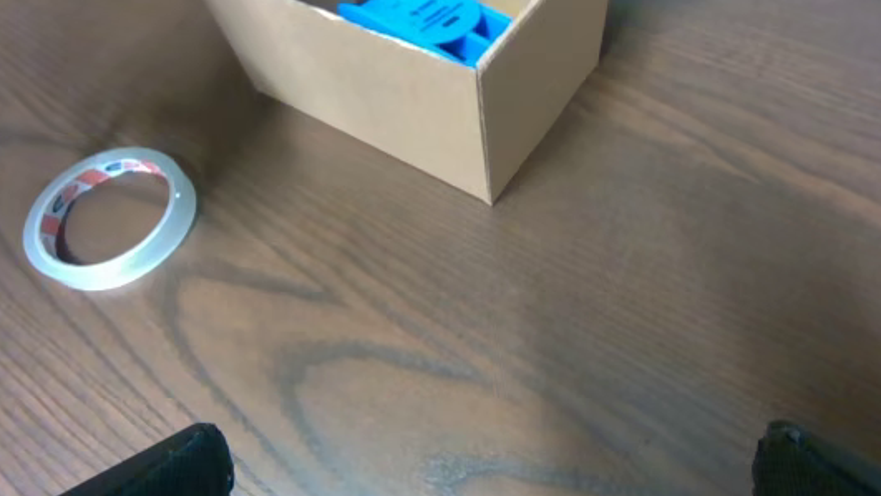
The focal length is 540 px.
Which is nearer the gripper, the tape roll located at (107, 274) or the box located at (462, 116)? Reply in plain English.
The box, it's closer.

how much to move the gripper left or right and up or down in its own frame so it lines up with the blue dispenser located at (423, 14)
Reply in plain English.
You'd move 43 millimetres left and 78 millimetres up.

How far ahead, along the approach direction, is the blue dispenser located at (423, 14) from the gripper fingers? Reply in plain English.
Around 308 millimetres to go.

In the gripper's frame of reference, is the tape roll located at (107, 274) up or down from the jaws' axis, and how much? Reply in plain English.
The gripper should go 55 millimetres down.

